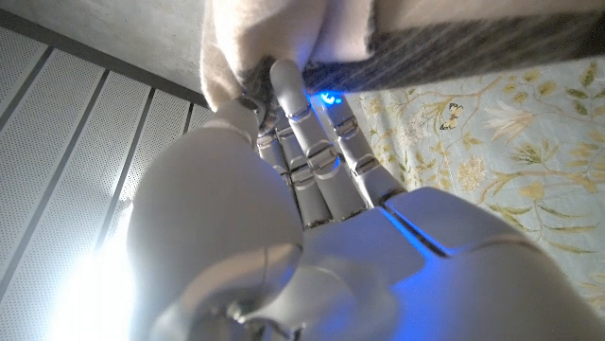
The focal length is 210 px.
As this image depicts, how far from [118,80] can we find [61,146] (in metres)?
0.40

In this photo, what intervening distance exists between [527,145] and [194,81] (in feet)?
4.78

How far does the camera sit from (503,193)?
0.54 m

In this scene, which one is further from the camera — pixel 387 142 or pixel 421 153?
pixel 387 142

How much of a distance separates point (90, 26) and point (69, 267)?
99.8 cm

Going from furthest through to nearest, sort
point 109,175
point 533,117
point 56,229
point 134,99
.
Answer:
1. point 134,99
2. point 109,175
3. point 56,229
4. point 533,117

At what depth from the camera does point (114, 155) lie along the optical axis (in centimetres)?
101.8

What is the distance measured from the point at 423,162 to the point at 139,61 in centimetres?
145.6

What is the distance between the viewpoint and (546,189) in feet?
1.57

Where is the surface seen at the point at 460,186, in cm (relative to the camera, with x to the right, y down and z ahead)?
(47.6, 2.8, 61.5)

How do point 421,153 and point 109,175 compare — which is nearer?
point 421,153

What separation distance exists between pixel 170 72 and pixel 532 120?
5.020ft

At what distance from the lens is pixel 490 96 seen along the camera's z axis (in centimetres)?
60.9

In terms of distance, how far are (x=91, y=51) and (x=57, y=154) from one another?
52.9cm

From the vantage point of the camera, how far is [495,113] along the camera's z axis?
58.9 cm

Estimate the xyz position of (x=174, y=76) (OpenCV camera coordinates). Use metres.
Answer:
(-0.714, -0.527, 1.213)

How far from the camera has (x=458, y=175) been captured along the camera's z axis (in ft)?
2.06

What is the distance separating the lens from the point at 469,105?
0.65m

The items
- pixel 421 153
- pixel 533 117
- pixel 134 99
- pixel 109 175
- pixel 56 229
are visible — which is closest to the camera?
pixel 533 117

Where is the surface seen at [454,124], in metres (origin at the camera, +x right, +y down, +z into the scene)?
(0.496, -0.149, 0.669)

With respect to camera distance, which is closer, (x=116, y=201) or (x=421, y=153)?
(x=421, y=153)

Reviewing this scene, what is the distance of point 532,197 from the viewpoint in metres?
0.49

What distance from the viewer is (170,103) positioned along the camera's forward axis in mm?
1219
